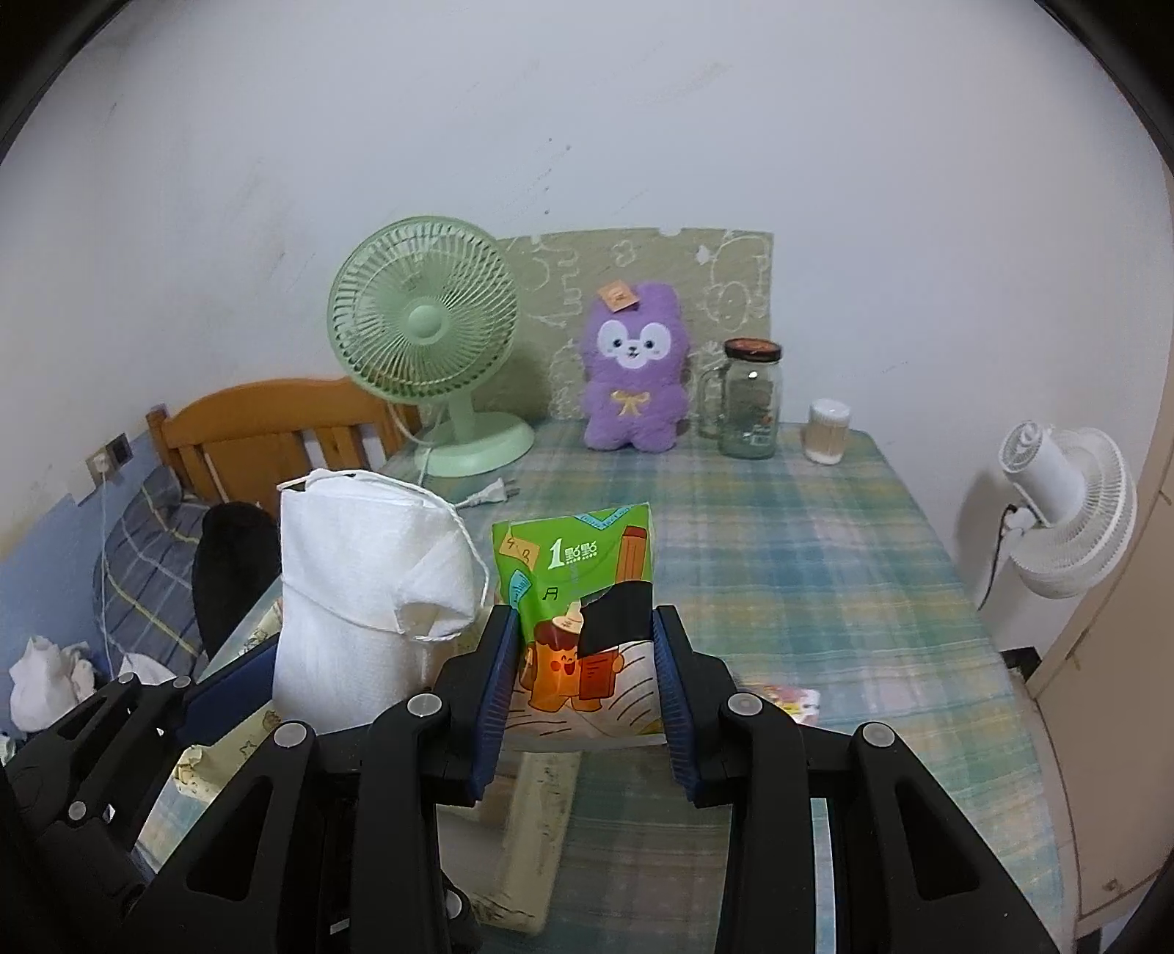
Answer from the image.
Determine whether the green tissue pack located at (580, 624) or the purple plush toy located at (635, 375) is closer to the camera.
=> The green tissue pack.
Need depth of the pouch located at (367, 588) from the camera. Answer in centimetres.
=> 10.0 cm.
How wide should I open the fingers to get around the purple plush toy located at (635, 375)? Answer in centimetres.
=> 12.9 cm.
